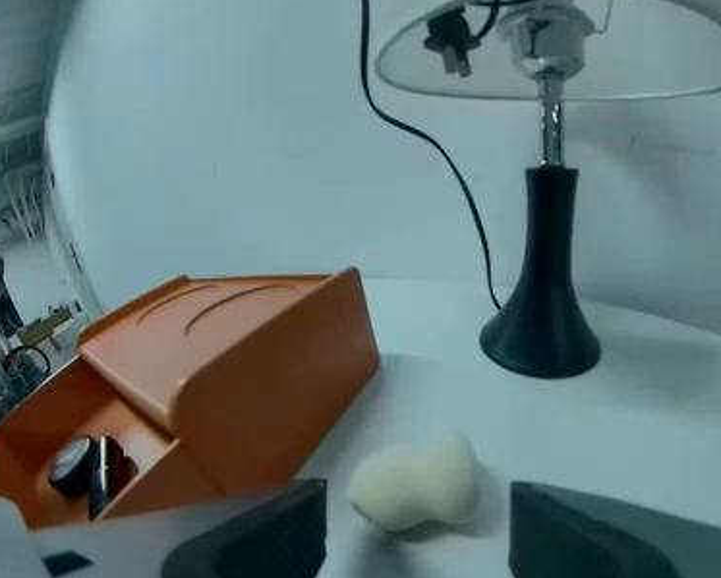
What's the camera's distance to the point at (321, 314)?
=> Around 6.6 inches.
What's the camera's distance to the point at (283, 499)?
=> Around 2.7 inches.
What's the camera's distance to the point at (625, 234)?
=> Around 8.6 inches.
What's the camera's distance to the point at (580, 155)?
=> Around 8.9 inches.
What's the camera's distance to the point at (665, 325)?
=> Around 7.0 inches.
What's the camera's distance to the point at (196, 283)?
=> Around 12.3 inches.
